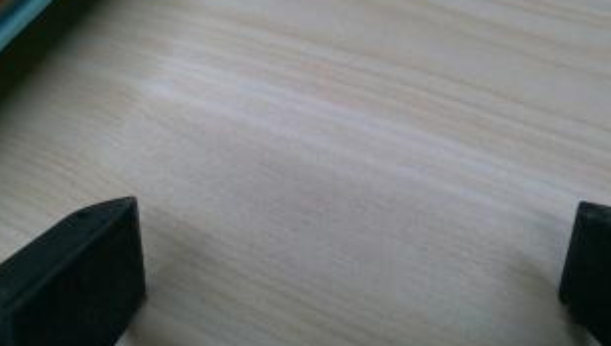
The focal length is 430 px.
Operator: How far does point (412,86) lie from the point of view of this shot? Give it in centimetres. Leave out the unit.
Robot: 12.2
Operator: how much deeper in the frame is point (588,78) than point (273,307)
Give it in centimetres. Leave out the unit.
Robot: 3.1
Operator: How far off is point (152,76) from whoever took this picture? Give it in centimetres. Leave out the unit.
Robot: 12.5
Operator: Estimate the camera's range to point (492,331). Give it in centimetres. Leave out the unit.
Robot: 9.0
